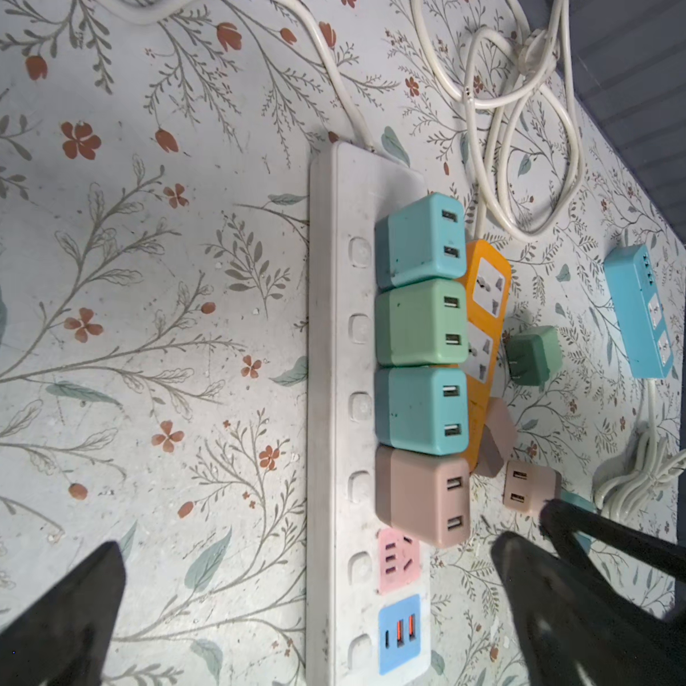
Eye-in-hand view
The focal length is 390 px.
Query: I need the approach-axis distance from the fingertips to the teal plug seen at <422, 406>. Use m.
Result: 0.097 m.
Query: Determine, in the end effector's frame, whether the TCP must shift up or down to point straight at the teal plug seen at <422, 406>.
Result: Down.
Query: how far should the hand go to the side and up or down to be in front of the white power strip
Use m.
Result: Right: 0.028 m, then up: 0.062 m.
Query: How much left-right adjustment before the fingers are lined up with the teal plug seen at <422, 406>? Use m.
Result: Right: 0.055 m.
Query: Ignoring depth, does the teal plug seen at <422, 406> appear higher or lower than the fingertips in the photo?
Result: Higher.
